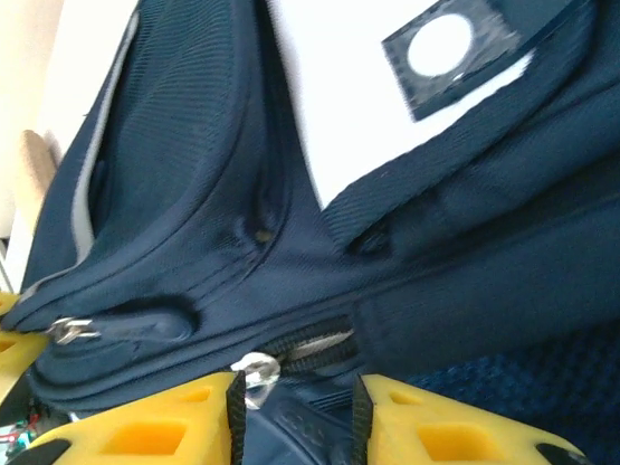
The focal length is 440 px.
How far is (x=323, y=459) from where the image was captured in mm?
106

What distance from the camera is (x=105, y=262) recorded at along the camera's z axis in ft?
0.409

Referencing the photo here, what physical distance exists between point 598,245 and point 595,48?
3.5 centimetres

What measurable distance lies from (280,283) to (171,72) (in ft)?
0.312

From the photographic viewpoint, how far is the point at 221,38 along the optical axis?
136 millimetres

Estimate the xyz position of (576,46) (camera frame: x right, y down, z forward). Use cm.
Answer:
(4.8, -3.3, 8.0)

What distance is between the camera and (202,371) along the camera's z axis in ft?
0.430

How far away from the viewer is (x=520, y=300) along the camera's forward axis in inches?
3.56

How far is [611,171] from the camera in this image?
82 mm

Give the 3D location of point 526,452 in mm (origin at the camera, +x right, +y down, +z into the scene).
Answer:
(31, 31, 62)

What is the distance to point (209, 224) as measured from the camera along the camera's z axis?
115mm

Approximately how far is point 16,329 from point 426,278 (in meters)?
0.147

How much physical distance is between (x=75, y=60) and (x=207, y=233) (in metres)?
0.504

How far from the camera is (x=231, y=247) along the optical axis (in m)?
0.119

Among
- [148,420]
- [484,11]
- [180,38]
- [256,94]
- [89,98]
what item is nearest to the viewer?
[148,420]

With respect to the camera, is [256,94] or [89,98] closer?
[256,94]

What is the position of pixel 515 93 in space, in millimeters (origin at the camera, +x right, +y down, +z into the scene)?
(40, -27, 86)

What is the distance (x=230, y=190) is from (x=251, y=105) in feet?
0.088

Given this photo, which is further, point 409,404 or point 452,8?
point 452,8

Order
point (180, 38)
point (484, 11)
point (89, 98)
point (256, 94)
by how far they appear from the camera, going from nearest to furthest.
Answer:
point (484, 11) → point (256, 94) → point (180, 38) → point (89, 98)

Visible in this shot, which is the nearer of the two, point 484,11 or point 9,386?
point 484,11

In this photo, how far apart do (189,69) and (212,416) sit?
117mm

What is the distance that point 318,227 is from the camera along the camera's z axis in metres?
0.115
